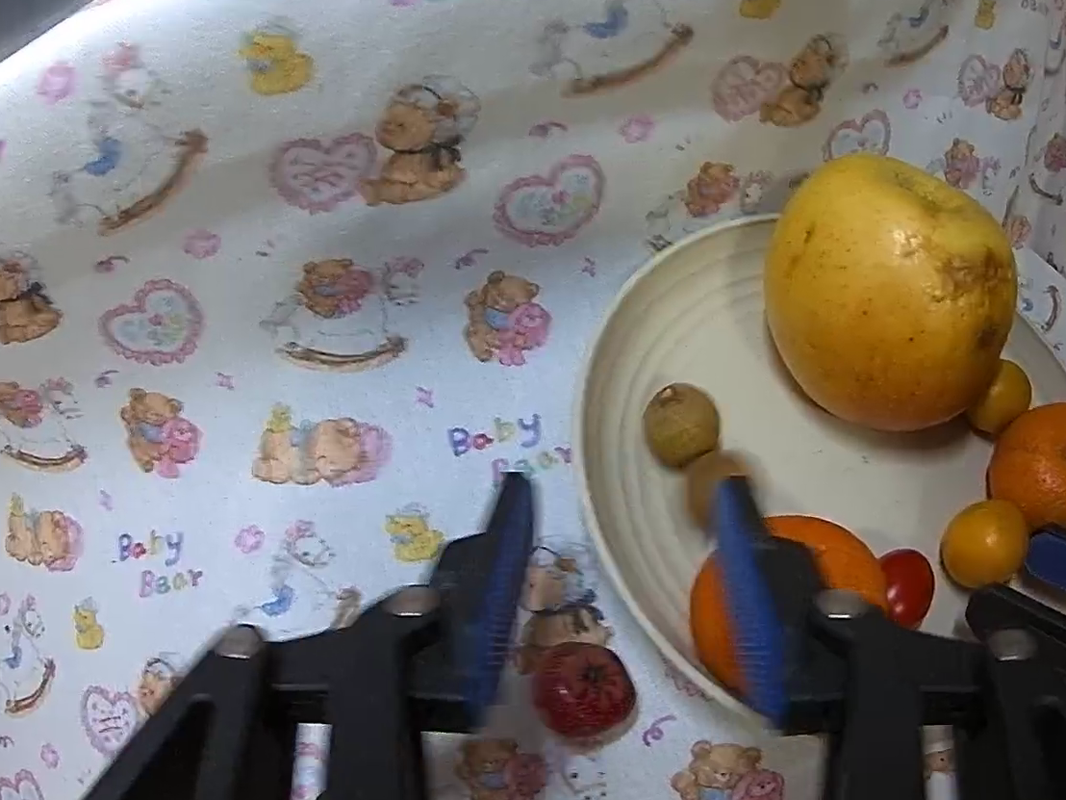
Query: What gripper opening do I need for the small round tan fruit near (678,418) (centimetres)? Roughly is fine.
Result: 2 cm.
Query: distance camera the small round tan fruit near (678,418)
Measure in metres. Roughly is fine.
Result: 0.17 m.
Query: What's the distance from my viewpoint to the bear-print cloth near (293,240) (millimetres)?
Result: 143 mm.
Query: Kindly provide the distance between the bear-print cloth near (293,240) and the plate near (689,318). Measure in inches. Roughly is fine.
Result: 5 in.
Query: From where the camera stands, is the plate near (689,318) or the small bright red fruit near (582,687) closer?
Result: The small bright red fruit.
